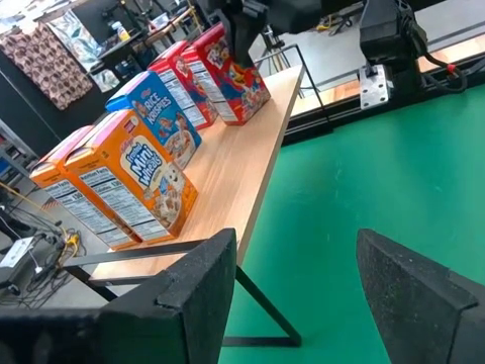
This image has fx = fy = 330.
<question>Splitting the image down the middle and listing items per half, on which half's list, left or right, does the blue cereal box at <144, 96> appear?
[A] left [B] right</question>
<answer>A</answer>
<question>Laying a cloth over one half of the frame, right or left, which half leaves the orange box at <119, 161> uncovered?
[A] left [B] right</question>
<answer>B</answer>
